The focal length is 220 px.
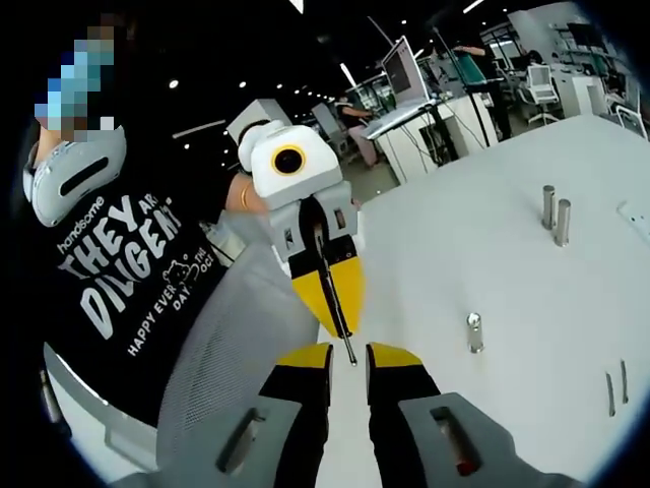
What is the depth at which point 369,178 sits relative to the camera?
10.678 feet

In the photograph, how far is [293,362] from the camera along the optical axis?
0.09 m

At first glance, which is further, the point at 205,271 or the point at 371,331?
the point at 205,271

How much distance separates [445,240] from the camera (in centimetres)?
32.8

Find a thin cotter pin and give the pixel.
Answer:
[350,349]

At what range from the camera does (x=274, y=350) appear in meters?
0.31

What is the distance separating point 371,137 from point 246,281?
20.44 inches

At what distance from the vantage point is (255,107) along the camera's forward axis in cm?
353.3

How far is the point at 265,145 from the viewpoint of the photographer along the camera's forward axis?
0.15m

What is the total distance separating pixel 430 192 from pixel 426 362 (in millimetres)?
391

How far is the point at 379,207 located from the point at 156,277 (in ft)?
1.65

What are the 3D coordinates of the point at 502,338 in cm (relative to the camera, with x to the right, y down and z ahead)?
(17.3, 9.4, 16.4)

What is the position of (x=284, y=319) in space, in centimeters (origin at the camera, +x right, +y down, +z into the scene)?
(-9.3, 12.4, 35.7)

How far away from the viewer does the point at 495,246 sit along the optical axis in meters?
0.25

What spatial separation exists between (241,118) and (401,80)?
14.306 feet

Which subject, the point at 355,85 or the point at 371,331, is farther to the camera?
the point at 355,85

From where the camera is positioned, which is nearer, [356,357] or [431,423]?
[431,423]

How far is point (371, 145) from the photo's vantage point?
334.9 centimetres
